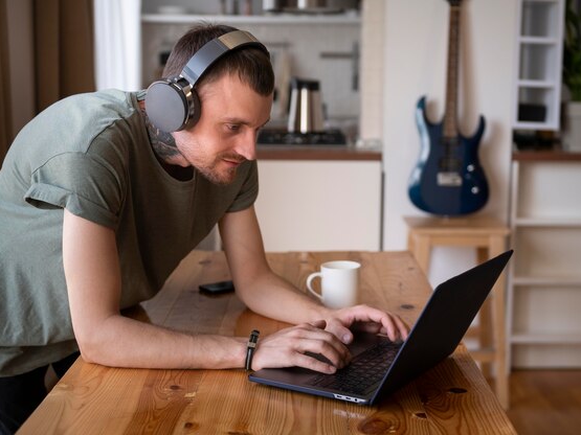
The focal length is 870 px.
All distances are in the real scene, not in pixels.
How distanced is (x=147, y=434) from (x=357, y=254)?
45.5 inches

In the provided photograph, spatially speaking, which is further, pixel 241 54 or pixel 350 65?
pixel 350 65

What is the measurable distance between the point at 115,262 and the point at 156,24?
4.69 m

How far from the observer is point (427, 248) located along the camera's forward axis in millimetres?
3520

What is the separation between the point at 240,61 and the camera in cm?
145

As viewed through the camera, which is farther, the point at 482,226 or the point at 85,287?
the point at 482,226

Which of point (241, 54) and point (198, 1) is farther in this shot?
point (198, 1)

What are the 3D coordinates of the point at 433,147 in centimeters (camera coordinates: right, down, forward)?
(61, -29, 370)

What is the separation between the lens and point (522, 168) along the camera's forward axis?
12.5 ft

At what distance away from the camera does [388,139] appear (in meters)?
3.79

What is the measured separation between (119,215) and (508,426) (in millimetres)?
726

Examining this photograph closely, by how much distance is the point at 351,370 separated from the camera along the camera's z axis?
136 centimetres

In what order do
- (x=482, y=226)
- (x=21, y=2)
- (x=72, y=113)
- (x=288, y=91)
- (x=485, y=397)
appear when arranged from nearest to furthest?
(x=485, y=397) → (x=72, y=113) → (x=21, y=2) → (x=482, y=226) → (x=288, y=91)

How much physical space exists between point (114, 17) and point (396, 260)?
6.56 ft

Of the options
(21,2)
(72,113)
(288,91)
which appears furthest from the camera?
(288,91)

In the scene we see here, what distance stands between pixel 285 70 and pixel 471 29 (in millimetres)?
2225

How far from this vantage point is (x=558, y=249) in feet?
12.7

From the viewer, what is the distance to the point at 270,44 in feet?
19.4

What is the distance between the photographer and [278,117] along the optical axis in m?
5.82

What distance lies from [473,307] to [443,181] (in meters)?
2.31

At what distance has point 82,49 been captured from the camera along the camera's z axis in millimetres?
3089

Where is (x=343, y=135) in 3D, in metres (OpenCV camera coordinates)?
(0.25, -0.38, 4.03)

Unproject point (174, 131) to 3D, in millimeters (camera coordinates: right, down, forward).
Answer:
(-194, -144, 1455)
